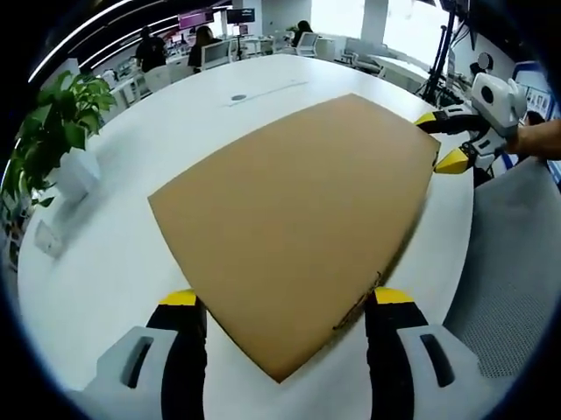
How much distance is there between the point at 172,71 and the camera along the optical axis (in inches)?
68.39

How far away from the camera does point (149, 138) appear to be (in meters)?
0.336

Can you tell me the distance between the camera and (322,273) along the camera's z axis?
89 mm

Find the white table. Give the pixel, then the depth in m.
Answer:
(139,254), 0.183 m

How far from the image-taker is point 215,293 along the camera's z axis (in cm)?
8.2

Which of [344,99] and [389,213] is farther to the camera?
[344,99]

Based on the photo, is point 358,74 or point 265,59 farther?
point 265,59

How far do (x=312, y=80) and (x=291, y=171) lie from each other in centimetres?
56.2

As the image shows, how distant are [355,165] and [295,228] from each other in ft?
0.238

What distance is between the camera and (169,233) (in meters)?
0.101

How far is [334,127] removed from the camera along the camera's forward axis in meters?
0.168

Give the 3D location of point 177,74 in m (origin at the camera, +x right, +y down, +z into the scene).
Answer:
(-1.624, -1.988, 1.843)

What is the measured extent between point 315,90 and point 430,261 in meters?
0.501

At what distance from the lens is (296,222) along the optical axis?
105mm

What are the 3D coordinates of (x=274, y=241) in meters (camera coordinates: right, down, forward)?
(-0.007, 0.018, 0.099)

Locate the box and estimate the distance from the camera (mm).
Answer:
[293,223], 105 mm

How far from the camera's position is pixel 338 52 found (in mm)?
3315

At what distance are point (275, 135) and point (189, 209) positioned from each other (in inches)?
3.73

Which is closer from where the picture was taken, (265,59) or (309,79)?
(309,79)
